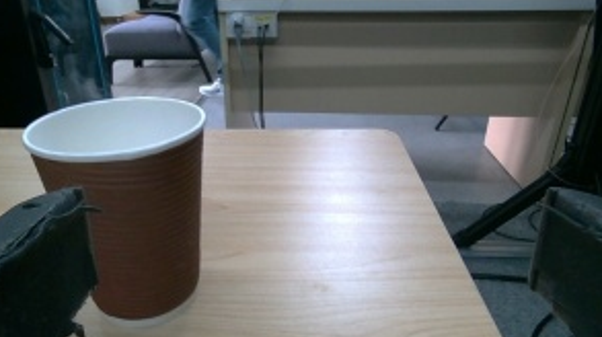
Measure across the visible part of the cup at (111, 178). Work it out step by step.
True size ≈ 12.0 cm
Endpoints: (106, 312), (115, 98)
Apparent size = sqrt((115 - 106)^2 + (312 - 98)^2) = 214 px
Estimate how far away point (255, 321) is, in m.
0.250
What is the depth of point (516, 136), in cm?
180.5
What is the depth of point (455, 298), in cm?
26.4
